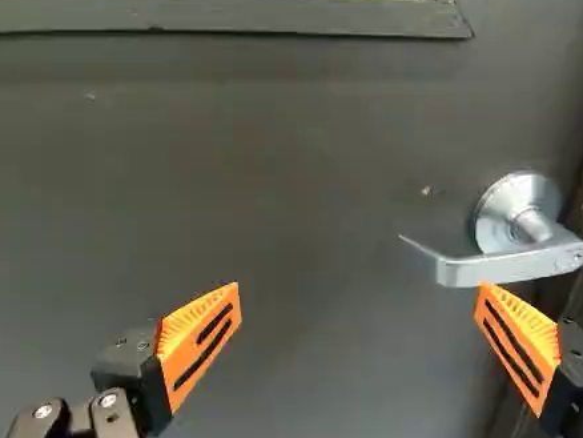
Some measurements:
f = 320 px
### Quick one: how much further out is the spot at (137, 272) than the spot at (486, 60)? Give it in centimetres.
~6.3 cm

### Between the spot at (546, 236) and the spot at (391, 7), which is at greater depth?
the spot at (546, 236)

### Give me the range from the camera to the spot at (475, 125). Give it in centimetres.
~23.1 cm

